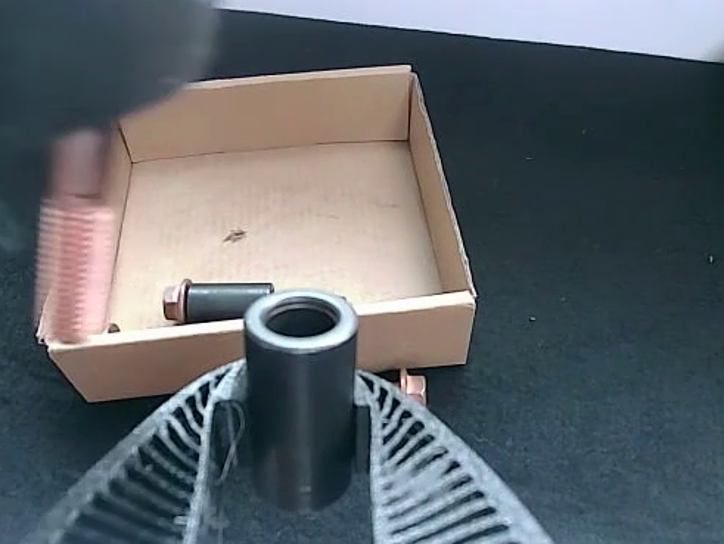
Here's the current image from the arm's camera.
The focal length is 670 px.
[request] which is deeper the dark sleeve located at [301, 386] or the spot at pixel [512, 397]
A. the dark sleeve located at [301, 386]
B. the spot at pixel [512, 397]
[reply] B.
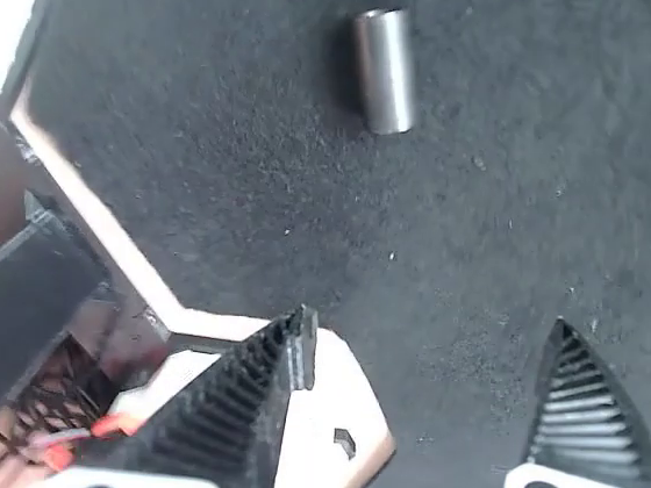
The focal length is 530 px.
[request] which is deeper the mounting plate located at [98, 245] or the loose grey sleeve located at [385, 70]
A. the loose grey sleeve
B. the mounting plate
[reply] B.
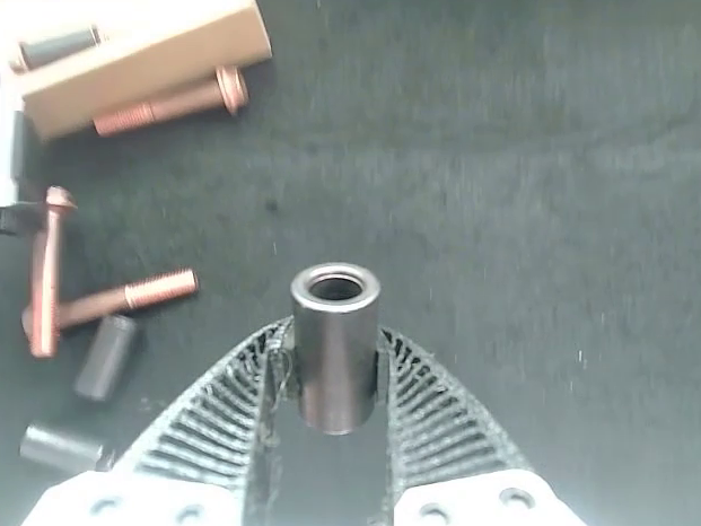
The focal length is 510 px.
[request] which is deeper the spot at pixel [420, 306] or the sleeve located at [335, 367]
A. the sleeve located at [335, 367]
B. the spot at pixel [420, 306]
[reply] B.
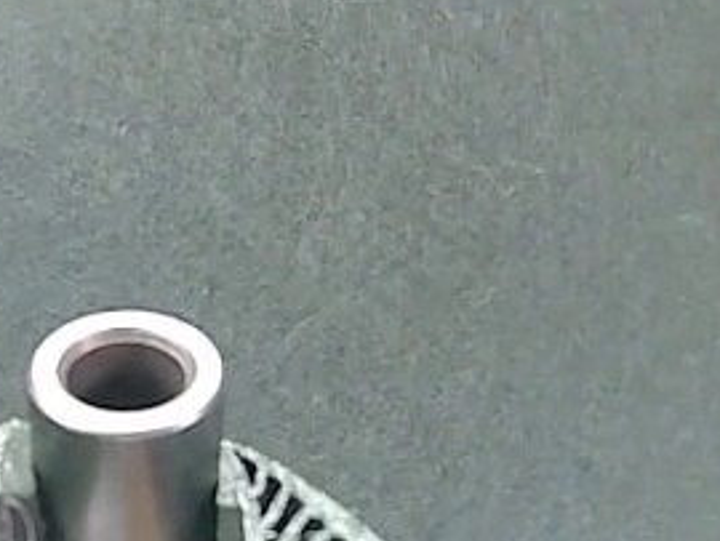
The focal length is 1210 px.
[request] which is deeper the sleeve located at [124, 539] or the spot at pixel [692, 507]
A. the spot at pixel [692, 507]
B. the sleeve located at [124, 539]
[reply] A.
